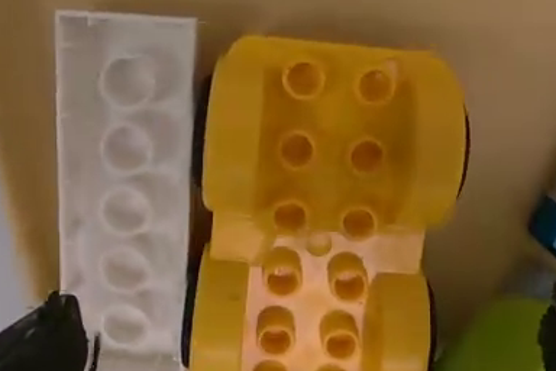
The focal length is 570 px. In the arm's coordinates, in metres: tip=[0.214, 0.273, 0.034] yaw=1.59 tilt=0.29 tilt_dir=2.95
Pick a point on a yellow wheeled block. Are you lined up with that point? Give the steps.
Yellow wheeled block: at (336, 123)
Spot straight below the gripper: (295, 240)
Gap right in the image ≈ 0.010 m
Gap up in the image ≈ 0.028 m
Image right, in the arm's axes = (cos(yaw), sin(yaw)) = (cos(1.59), sin(1.59)) = (-0.019, 1.000)
Image up, in the arm's axes = (-sin(yaw), cos(yaw)) = (-1.000, -0.019)
Move = gap right * image right + gap up * image up = 0.010 * (-0.019, 1.000) + 0.028 * (-1.000, -0.019) = (-0.028, 0.009) m
New position = tip + move = (0.214, 0.273) + (-0.028, 0.009) = (0.186, 0.282) m
Length of the move = sqrt((-0.028)^2 + 0.009^2) = 0.029 m
Lined up (within 0.02 m)? 0.029 >= 0.02, so no
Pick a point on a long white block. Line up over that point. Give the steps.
Long white block: at (128, 189)
Spot straight below the gripper: (295, 240)
Gap right in the image ≈ -0.040 m
Gap up in the image ≈ 0.011 m
Image right, in the arm's axes = (cos(yaw), sin(yaw)) = (cos(1.59), sin(1.59)) = (-0.019, 1.000)
Image up, in the arm's axes = (-sin(yaw), cos(yaw)) = (-1.000, -0.019)
Move = gap right * image right + gap up * image up = -0.040 * (-0.019, 1.000) + 0.011 * (-1.000, -0.019) = (-0.010, -0.040) m
New position = tip + move = (0.214, 0.273) + (-0.010, -0.040) = (0.204, 0.233) m
Length of the move = sqrt((-0.010)^2 + (-0.040)^2) = 0.041 m
Lined up before moving (within 0.02 m)? 0.041 >= 0.02, so no
